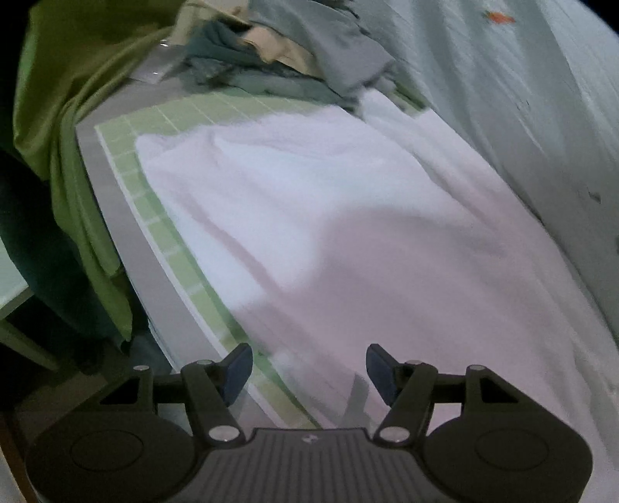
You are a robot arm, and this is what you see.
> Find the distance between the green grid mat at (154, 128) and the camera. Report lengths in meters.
0.275
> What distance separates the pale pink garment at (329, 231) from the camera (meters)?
0.253
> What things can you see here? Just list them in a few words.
Pale cloth, green grid mat, pile of fabrics, black gripper, table
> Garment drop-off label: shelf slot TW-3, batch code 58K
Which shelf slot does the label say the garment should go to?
Shelf slot TW-3
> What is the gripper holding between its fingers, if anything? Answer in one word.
Nothing
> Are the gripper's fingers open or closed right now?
The gripper is open, with a gap between its two fingers.
